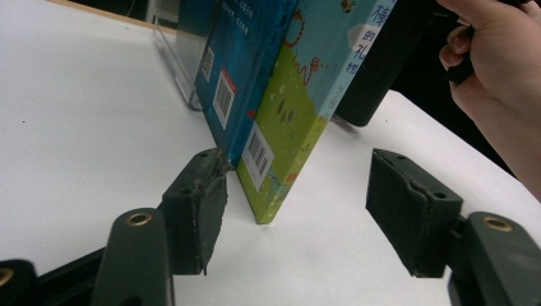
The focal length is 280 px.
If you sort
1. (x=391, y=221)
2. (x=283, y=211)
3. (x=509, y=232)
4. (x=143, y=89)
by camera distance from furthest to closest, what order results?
(x=143, y=89), (x=283, y=211), (x=391, y=221), (x=509, y=232)

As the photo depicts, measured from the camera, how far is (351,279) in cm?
16.9

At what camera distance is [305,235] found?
183mm

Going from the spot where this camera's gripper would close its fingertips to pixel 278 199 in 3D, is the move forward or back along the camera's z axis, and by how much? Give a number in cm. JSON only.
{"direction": "forward", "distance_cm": 4.9}

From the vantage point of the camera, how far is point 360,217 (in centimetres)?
22.3

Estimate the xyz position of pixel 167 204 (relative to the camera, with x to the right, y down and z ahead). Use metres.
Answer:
(-0.025, 0.013, 0.069)

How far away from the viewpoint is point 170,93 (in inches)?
9.78

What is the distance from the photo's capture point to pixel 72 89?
0.198 metres

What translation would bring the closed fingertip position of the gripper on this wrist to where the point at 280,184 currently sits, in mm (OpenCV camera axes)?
(-5, 11, 41)

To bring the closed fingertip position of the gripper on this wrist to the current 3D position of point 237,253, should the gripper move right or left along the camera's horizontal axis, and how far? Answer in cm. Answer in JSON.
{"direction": "left", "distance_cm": 2.8}

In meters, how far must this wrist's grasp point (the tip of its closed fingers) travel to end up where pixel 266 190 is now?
0.058

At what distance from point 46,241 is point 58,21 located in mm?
249

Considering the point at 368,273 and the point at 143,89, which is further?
the point at 143,89

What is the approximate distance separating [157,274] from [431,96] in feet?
5.282

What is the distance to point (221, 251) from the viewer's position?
148mm

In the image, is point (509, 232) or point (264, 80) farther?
point (264, 80)

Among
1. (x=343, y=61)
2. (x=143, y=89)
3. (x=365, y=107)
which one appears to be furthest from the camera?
(x=365, y=107)

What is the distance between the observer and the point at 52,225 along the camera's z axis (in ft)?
0.403

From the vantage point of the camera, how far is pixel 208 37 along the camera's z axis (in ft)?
0.693

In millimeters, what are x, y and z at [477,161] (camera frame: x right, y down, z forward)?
(389, 16, 513)

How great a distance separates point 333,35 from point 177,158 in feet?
0.417

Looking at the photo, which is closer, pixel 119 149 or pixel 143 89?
pixel 119 149

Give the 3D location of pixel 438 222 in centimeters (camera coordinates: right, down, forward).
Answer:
(4.4, 1.8, 7.1)

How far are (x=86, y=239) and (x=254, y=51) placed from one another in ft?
0.418

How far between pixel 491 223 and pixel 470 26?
253mm

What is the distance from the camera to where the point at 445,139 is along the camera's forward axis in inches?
21.07

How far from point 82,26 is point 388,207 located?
1.089ft
